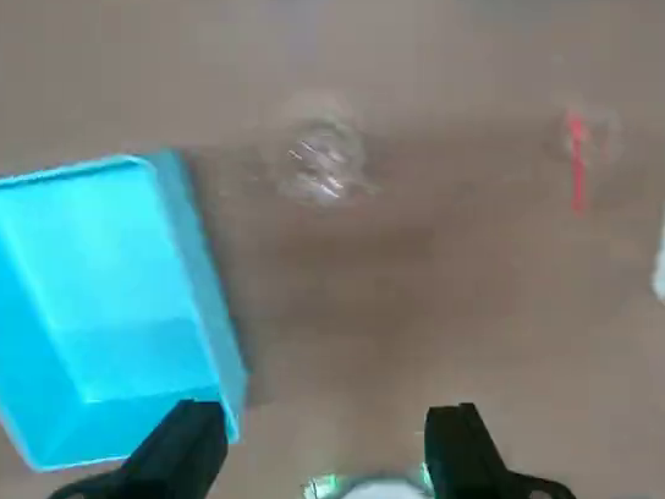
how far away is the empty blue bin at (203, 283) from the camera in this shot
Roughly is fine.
~51 cm

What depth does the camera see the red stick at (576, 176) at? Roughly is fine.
~50 cm

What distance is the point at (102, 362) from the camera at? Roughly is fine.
~61 cm

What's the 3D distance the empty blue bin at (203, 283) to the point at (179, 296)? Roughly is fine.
~8 cm

